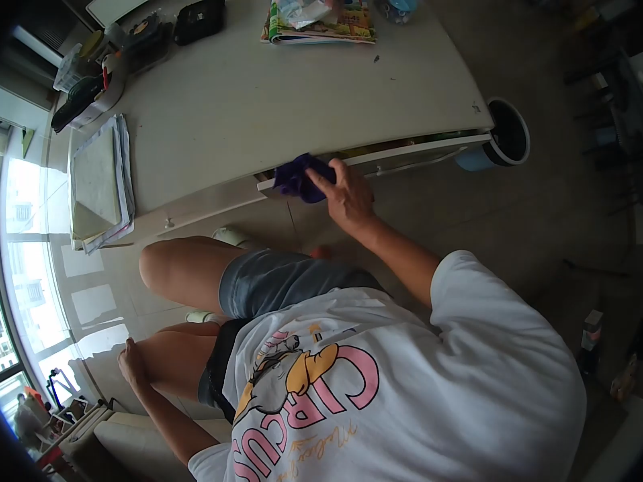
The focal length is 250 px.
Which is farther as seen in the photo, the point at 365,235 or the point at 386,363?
the point at 365,235

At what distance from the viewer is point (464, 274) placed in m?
0.272

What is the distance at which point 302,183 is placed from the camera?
0.441 metres

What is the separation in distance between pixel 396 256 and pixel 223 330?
12.54 inches

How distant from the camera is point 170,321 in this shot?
0.816 metres

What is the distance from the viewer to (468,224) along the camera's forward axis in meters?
0.898

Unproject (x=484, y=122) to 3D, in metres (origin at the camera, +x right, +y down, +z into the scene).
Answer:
(0.398, -0.292, 0.459)

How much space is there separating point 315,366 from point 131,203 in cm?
48.9

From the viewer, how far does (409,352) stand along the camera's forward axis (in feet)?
0.574

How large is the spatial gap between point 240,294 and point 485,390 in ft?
1.156

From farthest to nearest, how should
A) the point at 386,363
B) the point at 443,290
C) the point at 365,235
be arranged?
the point at 365,235
the point at 443,290
the point at 386,363

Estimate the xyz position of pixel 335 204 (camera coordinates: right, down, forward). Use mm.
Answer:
(24, -63, 418)

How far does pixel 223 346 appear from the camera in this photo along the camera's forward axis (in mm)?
360

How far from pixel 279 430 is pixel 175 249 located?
35.8cm

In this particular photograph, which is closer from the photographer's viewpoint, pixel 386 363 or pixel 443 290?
pixel 386 363

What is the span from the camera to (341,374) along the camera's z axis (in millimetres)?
189

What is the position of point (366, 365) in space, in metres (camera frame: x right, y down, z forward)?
(0.037, 0.105, 0.188)

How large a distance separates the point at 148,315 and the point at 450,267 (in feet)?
3.529

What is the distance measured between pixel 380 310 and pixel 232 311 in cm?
24.5

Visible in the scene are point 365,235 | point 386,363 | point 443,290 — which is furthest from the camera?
point 365,235

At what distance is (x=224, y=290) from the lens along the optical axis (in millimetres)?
384

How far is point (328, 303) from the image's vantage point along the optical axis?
36.6 centimetres
